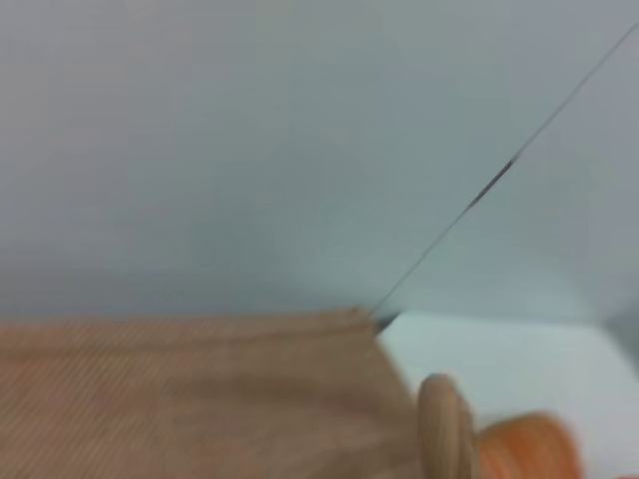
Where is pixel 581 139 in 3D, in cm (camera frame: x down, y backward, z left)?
(-7.9, -46.8, -20.5)

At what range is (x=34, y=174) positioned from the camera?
316 mm

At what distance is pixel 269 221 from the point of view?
409 millimetres

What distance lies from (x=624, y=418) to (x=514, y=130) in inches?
15.99

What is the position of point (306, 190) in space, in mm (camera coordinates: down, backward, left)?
(-34, -399, 5)

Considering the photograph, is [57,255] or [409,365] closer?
[57,255]

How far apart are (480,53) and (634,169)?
0.249 m

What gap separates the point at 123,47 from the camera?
282 mm

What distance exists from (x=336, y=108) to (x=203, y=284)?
0.163m

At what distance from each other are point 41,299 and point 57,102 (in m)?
0.148

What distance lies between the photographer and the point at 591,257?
0.634 meters

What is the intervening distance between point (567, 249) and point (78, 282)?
17.74 inches

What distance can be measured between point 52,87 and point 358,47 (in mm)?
156

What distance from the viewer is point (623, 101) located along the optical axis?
0.450 metres

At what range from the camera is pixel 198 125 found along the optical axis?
330 mm

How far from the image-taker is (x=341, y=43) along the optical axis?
12.73 inches

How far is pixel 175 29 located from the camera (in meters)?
0.285

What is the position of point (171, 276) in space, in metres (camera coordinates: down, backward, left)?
(0.024, -0.415, 0.096)

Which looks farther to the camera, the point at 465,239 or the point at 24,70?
the point at 465,239

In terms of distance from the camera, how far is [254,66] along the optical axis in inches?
12.40
